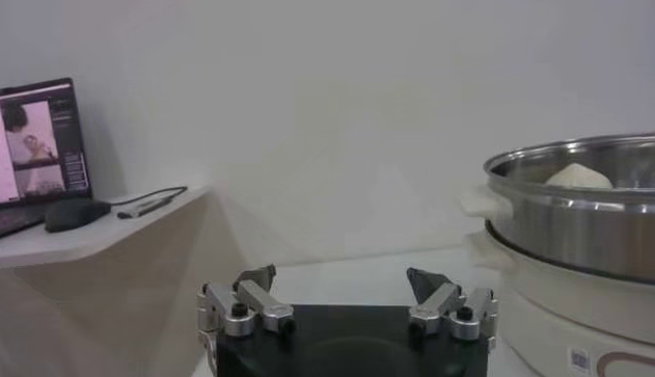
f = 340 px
Query: depth from camera for the point at (276, 199)
In centimetres, please.
Result: 73.1
Query: depth from camera for the point at (234, 172)
In centimetres, please.
Result: 72.9
Query: depth from camera for the point at (430, 36)
In centimetres, please.
Result: 62.9
Query: depth from camera for the point at (345, 90)
In centimetres, please.
Result: 66.8
Query: depth from camera for the point at (186, 279)
In centimetres, please.
Result: 79.8
Query: depth from camera for the point at (487, 96)
In centimetres, please.
Result: 63.8
Query: Give the 3D distance separating the point at (234, 172) and the point at (276, 199). In centimetres, please.
Result: 10.7
